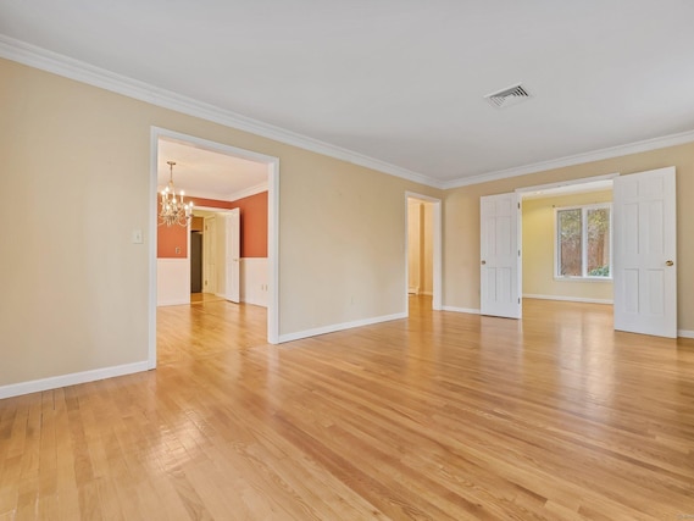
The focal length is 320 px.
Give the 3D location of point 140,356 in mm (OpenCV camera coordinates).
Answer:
(-1878, 881, 2979)

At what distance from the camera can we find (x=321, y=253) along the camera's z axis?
14.8 feet

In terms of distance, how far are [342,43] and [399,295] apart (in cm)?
410

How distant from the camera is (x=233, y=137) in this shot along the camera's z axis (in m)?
3.62

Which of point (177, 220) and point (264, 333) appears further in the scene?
point (177, 220)

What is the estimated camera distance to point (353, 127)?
12.9ft

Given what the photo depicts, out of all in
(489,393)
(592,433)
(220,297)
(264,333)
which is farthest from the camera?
(220,297)

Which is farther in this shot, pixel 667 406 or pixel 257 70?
pixel 257 70

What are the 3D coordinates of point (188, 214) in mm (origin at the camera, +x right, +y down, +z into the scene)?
(-3244, -946, 6679)

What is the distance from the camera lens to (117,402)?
234cm

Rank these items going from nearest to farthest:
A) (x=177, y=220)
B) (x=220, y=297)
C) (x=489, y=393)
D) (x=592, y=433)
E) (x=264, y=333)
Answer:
(x=592, y=433) < (x=489, y=393) < (x=264, y=333) < (x=177, y=220) < (x=220, y=297)

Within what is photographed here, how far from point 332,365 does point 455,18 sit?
116 inches

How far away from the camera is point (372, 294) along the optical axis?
17.2ft

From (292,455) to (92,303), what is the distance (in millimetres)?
2241

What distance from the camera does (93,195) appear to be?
2.77 m

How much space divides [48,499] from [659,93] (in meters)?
5.30

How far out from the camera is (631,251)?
447 centimetres

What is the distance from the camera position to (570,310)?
20.8ft

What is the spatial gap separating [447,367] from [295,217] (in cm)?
252

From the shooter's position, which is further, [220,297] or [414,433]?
[220,297]

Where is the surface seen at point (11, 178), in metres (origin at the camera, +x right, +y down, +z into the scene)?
(-2.50, -0.61, 2.45)

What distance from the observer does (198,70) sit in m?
2.75

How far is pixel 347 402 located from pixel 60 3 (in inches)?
126
